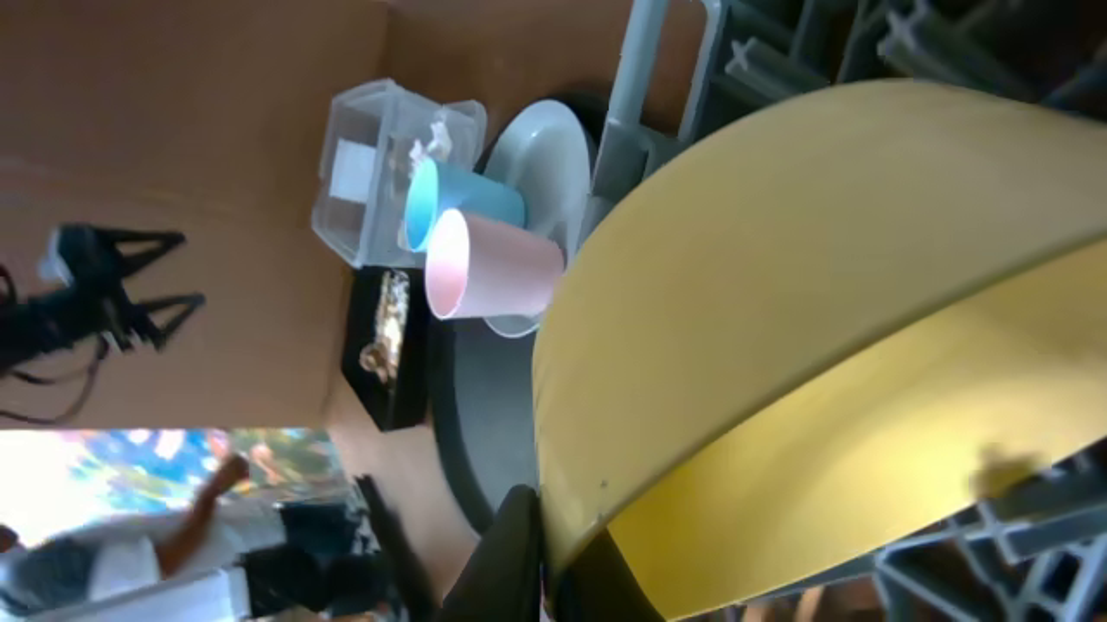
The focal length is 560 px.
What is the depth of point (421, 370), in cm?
62.8
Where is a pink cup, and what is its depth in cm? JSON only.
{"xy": [493, 265], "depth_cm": 37.3}
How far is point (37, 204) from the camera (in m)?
0.805
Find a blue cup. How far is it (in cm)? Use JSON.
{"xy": [447, 187], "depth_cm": 43.1}
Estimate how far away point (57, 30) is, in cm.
77.5
